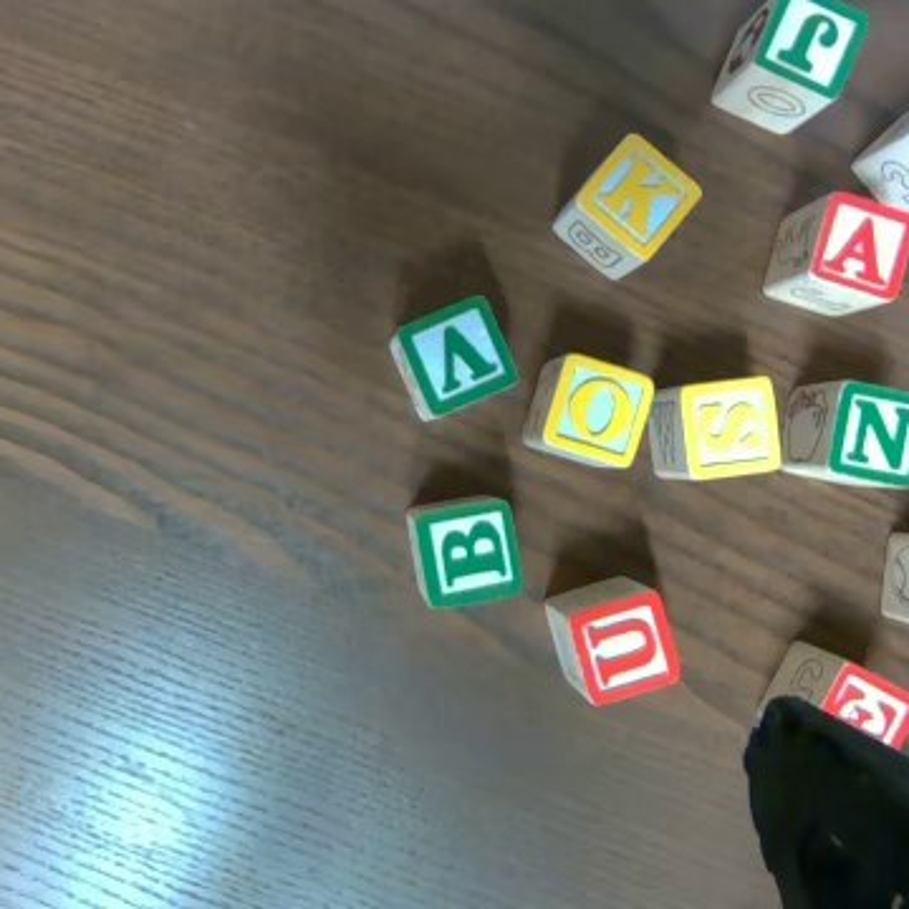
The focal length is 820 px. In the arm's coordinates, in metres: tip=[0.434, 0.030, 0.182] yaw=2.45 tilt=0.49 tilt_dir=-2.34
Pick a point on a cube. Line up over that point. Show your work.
Cube: pixel (632, 203)
Where the gripper would land: (321, 569)
Offset right in the picture ~ 0.095 m
Offset up in the picture ~ 0.119 m
Picture right, in the arm's axes = (cos(yaw), sin(yaw)) = (cos(2.45), sin(2.45)) = (-0.770, 0.638)
Picture up, in the arm's axes = (-sin(yaw), cos(yaw)) = (-0.638, -0.770)
Move = offset right * picture right + offset up * picture up = 0.095 * (-0.770, 0.638) + 0.119 * (-0.638, -0.770) = (-0.149, -0.031) m
Target = tip + move = (0.434, 0.030) + (-0.149, -0.031) = (0.285, -0.001) m
Length of the move = sqrt((-0.149)**2 + (-0.031)**2) = 0.152 m
Lined up before the move (within 0.02 m)? 0.152 >= 0.02, so no
